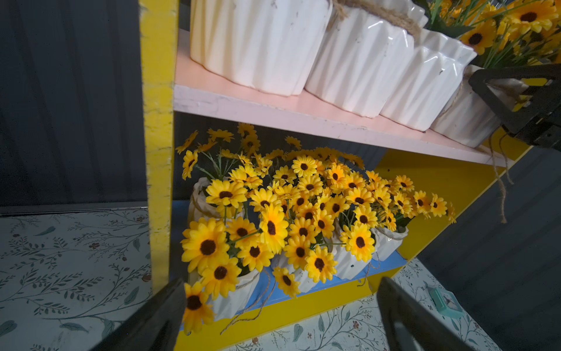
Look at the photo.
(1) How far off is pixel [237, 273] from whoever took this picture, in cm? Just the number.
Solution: 17
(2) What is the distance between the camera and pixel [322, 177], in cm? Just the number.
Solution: 34
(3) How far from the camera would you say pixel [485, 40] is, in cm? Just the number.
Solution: 21
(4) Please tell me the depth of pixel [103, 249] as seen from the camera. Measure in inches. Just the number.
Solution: 16
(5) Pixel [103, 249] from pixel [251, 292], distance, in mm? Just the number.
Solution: 351
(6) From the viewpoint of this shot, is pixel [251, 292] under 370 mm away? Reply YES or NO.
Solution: YES.
